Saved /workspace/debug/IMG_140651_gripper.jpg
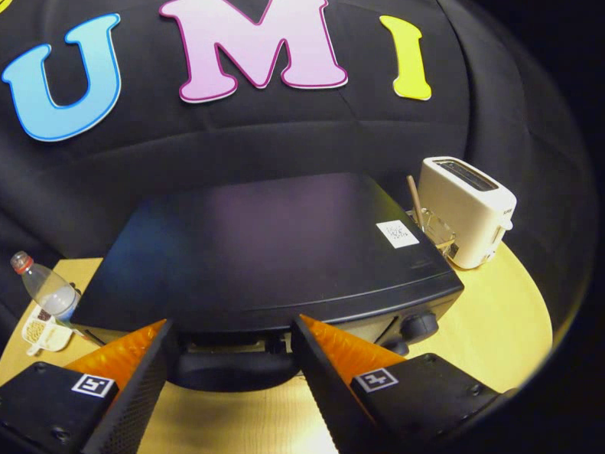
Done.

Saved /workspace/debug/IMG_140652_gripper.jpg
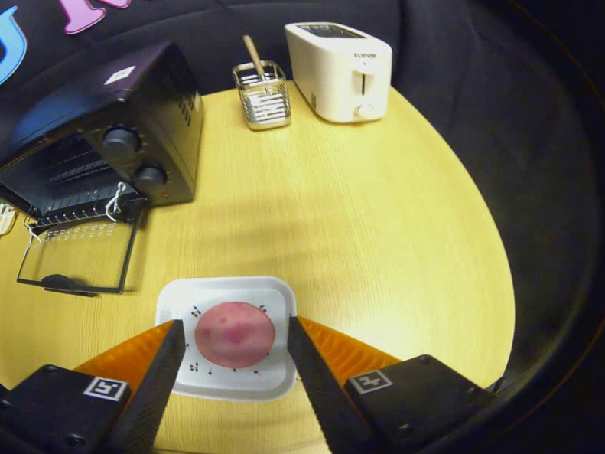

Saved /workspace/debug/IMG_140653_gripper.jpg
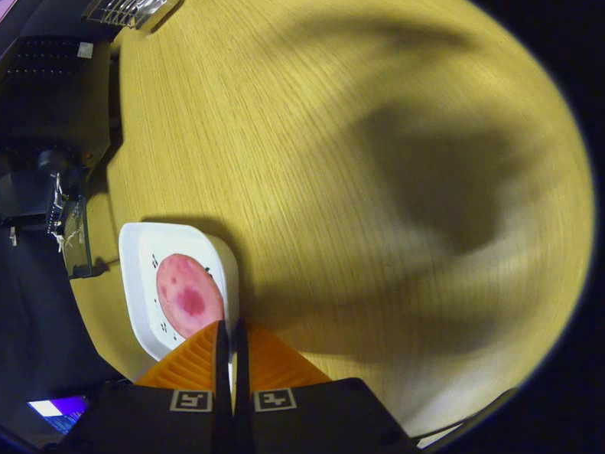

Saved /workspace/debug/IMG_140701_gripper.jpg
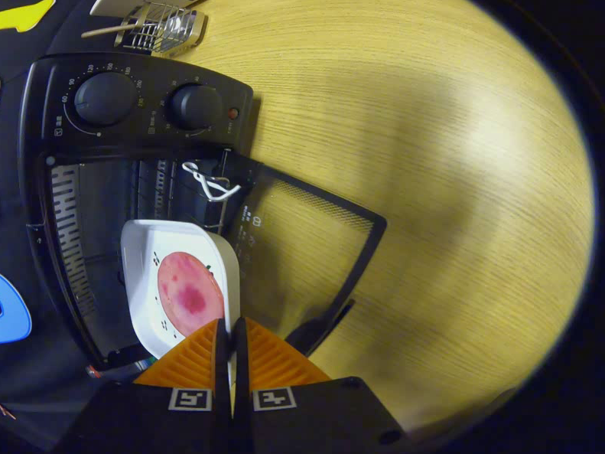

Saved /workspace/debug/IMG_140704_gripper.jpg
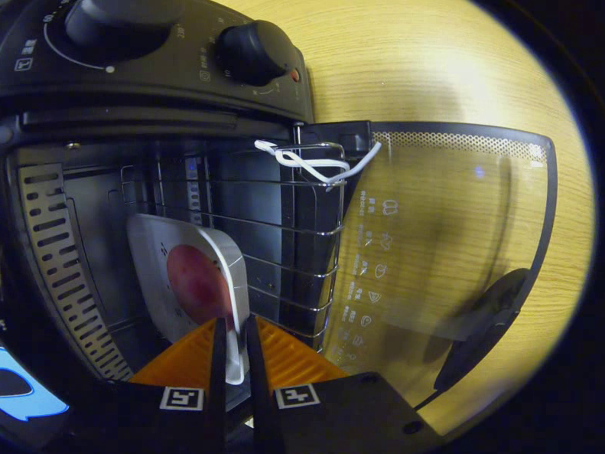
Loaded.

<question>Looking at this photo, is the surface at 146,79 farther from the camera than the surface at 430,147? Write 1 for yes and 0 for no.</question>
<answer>0</answer>
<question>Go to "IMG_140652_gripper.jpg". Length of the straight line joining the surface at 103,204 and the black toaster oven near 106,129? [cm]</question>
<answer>15.0</answer>
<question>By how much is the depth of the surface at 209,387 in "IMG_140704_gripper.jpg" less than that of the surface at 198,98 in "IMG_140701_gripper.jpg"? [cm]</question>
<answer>5.7</answer>
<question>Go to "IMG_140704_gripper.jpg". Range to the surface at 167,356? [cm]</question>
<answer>8.7</answer>
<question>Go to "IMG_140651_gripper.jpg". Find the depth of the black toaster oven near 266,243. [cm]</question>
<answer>20.6</answer>
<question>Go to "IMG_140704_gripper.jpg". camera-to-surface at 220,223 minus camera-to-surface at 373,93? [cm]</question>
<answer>4.9</answer>
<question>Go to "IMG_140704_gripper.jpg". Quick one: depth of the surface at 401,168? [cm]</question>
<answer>13.7</answer>
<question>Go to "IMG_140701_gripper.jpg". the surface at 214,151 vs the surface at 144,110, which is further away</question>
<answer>surface at 214,151</answer>
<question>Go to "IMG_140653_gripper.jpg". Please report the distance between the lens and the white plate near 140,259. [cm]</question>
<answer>18.7</answer>
